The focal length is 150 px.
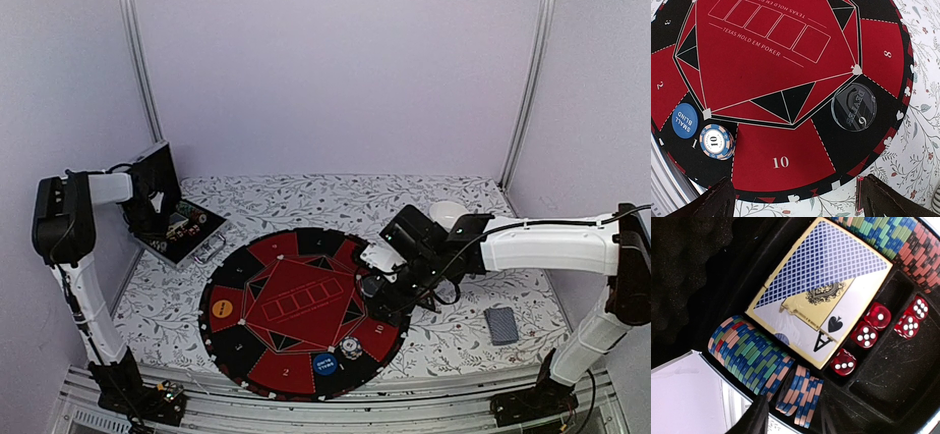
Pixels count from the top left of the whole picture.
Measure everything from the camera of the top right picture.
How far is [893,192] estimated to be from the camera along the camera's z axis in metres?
0.063

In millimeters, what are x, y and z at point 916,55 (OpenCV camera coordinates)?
(208, -90, 199)

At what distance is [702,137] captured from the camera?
15.3cm

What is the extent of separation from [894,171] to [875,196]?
157 mm

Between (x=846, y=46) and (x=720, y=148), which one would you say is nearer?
(x=720, y=148)

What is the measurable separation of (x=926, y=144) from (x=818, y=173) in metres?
0.197

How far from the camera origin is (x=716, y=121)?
17.5 cm

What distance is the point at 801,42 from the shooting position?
0.608 ft

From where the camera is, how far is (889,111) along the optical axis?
0.618 ft

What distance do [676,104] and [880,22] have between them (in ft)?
1.083

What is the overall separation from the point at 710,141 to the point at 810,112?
12.3 cm

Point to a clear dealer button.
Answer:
(854, 106)

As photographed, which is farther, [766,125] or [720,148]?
[766,125]

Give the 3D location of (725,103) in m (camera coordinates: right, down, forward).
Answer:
(-0.088, -0.005, 0.176)

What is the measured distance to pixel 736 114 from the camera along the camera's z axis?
0.580 feet

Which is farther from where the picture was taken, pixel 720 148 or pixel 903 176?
pixel 903 176

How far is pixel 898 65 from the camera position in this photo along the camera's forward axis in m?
0.193

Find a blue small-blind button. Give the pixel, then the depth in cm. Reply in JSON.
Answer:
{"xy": [685, 120], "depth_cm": 16.8}

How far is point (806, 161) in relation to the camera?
179 millimetres
